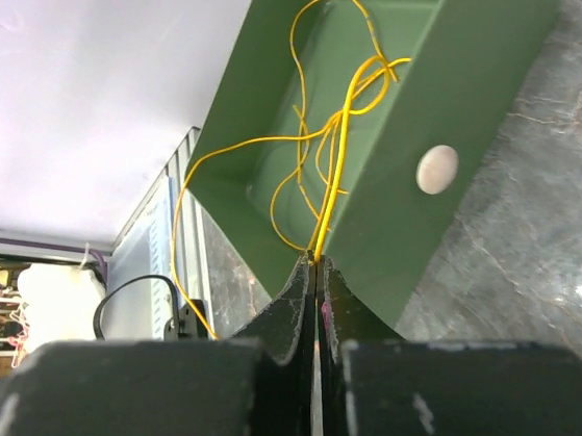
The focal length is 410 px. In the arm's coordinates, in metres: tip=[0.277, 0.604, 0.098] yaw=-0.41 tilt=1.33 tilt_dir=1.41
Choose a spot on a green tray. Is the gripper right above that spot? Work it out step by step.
Green tray: pixel (473, 18)
Going straight down, the gripper lands at: (436, 290)
Error right in the picture ≈ 0.061 m
Error up in the picture ≈ 0.090 m
Picture right, in the arm's axes = (cos(yaw), sin(yaw)) = (cos(-0.41), sin(-0.41)) = (0.917, -0.399)
Picture up, in the arm's axes = (-sin(yaw), cos(yaw)) = (0.399, 0.917)
Move = error right × picture right + error up × picture up = 0.061 × (0.917, -0.399) + 0.090 × (0.399, 0.917) = (0.092, 0.058) m
New position = tip + move = (0.277, 0.604) + (0.092, 0.058) = (0.369, 0.662) m
Distance to move = √(0.092² + 0.058²) = 0.109 m
Lined up (within 0.02 m)? 0.109 ≥ 0.02, so no
